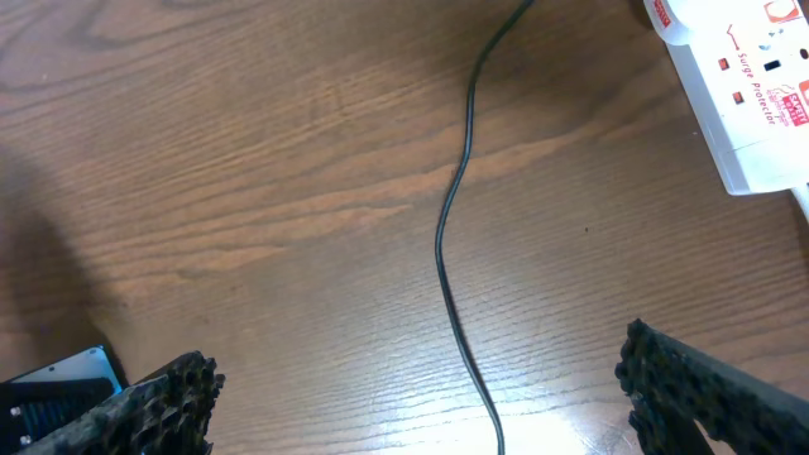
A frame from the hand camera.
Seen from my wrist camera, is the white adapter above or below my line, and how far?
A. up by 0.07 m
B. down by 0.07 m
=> A
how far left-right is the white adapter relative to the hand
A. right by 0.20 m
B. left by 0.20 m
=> A
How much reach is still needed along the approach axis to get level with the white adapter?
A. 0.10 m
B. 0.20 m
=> B
